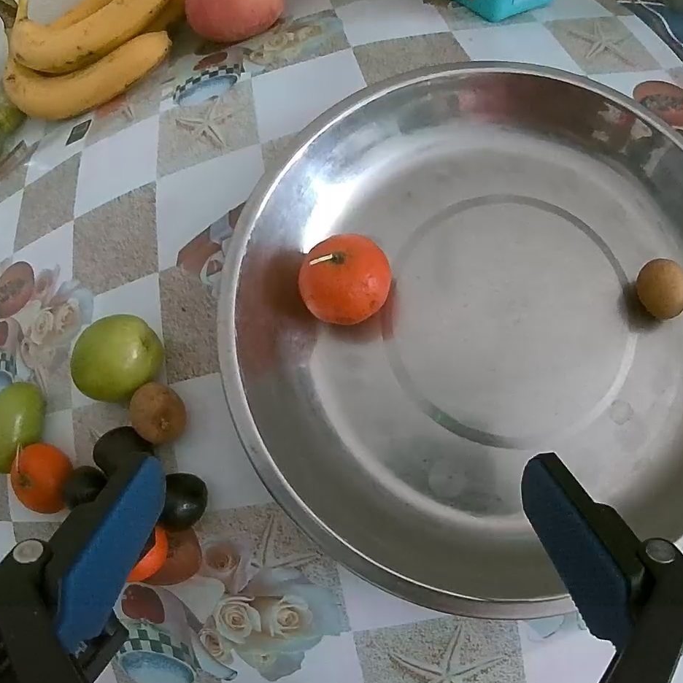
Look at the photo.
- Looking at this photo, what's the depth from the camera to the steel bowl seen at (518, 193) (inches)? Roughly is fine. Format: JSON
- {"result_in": 7}
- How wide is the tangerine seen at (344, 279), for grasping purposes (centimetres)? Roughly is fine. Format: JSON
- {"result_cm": 4}
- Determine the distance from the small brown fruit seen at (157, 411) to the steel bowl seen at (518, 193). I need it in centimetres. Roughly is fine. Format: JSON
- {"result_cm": 19}
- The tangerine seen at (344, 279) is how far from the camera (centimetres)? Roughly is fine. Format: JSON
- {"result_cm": 16}
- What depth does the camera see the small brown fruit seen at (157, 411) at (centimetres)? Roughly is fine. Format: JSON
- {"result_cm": 17}
